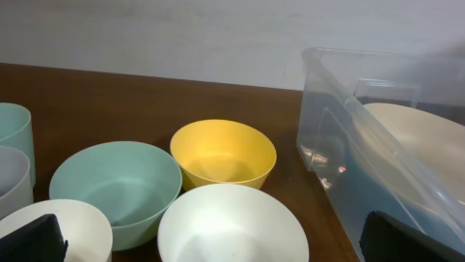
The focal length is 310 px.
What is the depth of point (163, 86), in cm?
58.7
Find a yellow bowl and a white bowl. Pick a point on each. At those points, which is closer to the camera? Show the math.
Yellow bowl: at (222, 152), depth: about 40.9 cm
White bowl: at (231, 235), depth: about 29.5 cm
Comparison: 29.5 < 40.9
Closer: white bowl
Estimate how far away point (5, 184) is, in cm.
26.8
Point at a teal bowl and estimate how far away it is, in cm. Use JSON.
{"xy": [122, 176], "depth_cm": 34.8}
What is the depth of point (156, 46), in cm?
59.4
